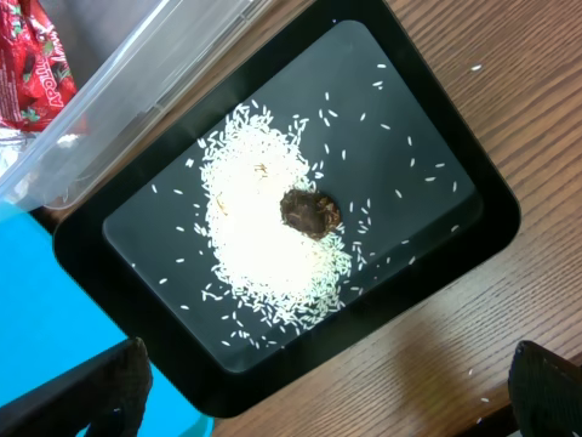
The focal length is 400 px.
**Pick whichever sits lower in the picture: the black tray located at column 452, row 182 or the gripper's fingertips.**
The gripper's fingertips are lower in the picture.

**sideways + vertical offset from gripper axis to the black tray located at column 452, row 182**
The sideways and vertical offset from the gripper's axis to the black tray located at column 452, row 182 is 87mm right and 22mm down.

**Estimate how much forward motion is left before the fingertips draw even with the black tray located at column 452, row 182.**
Along the gripper's pointing direction, the black tray lies ahead of the fingertips by 191mm.

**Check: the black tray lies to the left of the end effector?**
No

